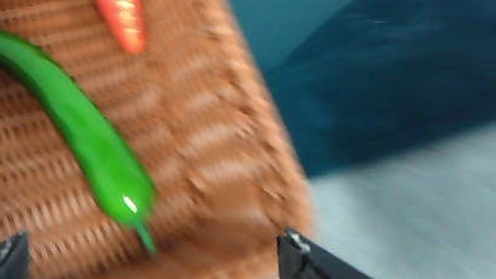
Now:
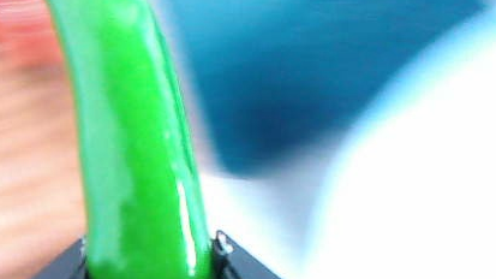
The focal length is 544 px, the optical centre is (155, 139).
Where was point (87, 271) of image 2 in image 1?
moved
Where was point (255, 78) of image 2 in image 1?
[333, 90]
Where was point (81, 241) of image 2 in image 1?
moved
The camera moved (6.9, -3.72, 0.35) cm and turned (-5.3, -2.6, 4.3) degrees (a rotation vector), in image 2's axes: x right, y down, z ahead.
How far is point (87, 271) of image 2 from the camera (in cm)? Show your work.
Same point in image 1: it moved, so can't triangulate
Depth ≈ 11.3 cm
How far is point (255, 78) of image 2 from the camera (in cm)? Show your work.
Same point in image 1: (333, 90)
Lens distortion: small
Corrected for the turn = (333, 90) rotated by (5.3, 2.6, -4.3) degrees = (357, 23)
Disparity in x = 357 - 255 = 102 px
Pixels from centre = 357 - 155 = 202 px
Depth = (focal length × move right - pixels from centre × move ahead) / disparity = (544 × 6.9 - 202 × 0.35) / 102 = (3753.6 - 70.7) / 102 = 3682.9 / 102 = 36.1 cm
